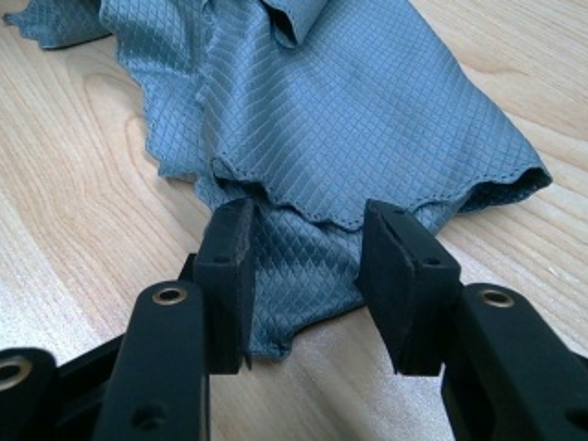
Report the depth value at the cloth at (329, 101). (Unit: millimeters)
Its depth is about 131 millimeters.
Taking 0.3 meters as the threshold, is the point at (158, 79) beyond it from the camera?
No
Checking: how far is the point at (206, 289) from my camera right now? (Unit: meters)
That's 0.070 meters.
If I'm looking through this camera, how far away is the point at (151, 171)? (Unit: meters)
Looks like 0.123 meters.
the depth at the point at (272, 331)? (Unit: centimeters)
Estimated at 9.1 centimeters.
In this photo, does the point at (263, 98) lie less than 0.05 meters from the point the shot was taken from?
No
